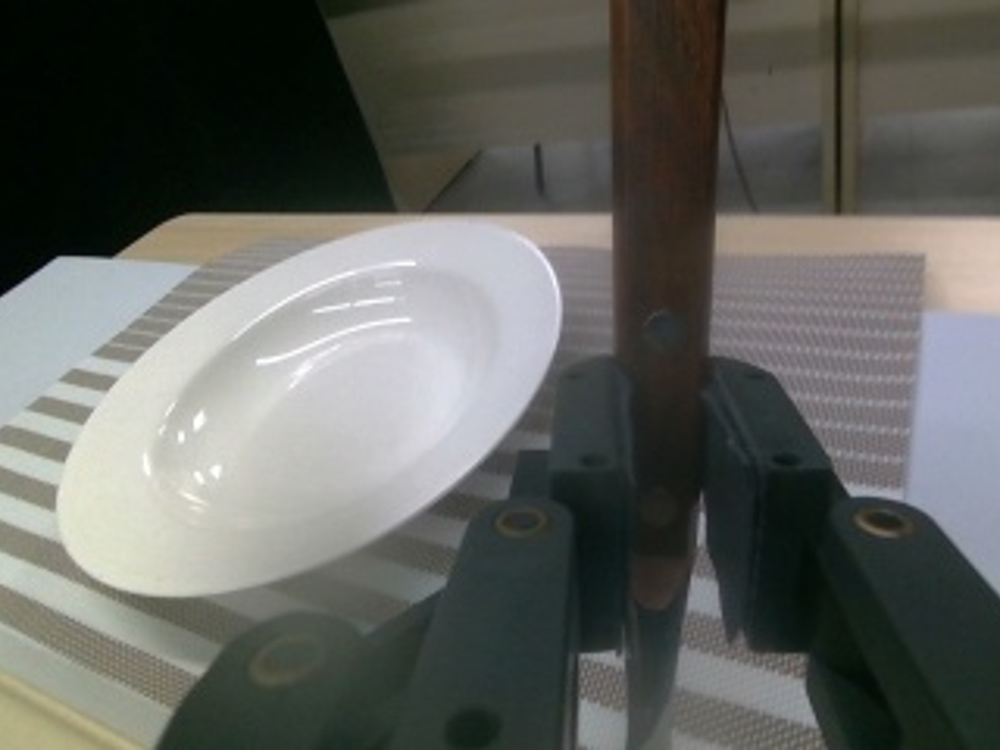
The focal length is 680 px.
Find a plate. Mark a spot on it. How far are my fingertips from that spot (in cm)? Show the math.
Where the fingertips would meet: at (652, 413), depth ≈ 11.2 cm
Plate: at (317, 404), depth ≈ 31.0 cm
Forward = object depth - fingertip depth = 31.0 - 11.2 = 19.8 cm
Right of the fingertips ≈ -13.8 cm
Down from the fingertips ≈ 0.7 cm
Total distance = √(forward² + right² + down²) = √(19.8² + (-13.8)² + 0.7²) = 24.1 cm
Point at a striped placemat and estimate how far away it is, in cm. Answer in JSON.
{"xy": [817, 317], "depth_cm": 28.7}
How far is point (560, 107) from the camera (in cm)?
145.7
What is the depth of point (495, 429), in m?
0.229
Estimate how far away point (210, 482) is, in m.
0.277
